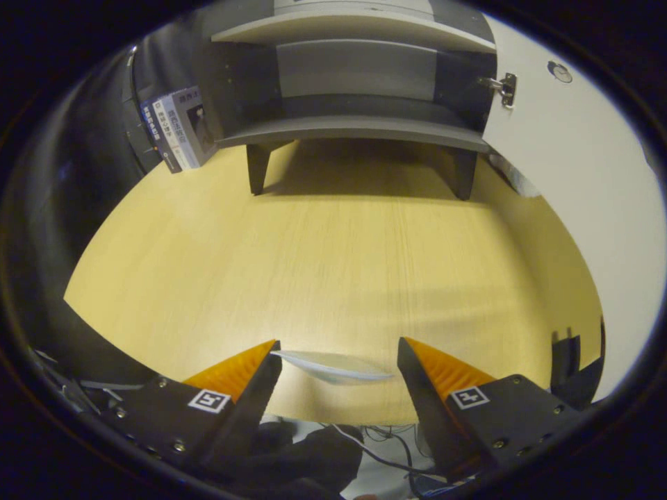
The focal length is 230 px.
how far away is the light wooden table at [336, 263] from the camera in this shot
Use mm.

250 mm.

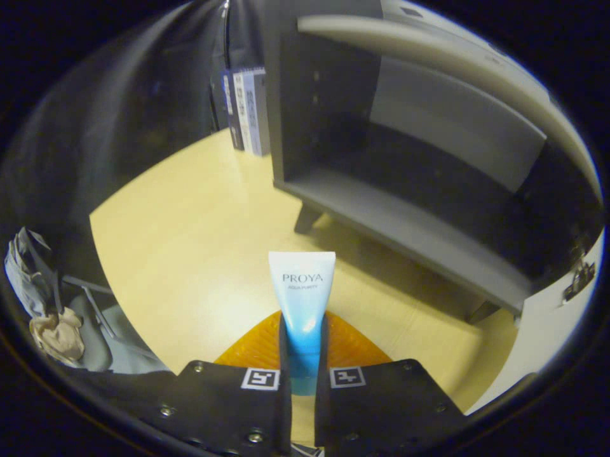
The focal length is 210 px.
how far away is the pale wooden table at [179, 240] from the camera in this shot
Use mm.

342 mm.

